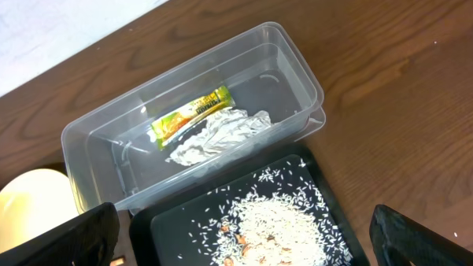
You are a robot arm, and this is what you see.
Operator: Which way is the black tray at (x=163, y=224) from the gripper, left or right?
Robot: That's left.
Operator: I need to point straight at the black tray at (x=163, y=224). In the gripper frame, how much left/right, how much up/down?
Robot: Shift 11.6 centimetres to the left and 20.9 centimetres down.
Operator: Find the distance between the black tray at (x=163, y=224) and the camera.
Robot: Its depth is about 37.6 centimetres.
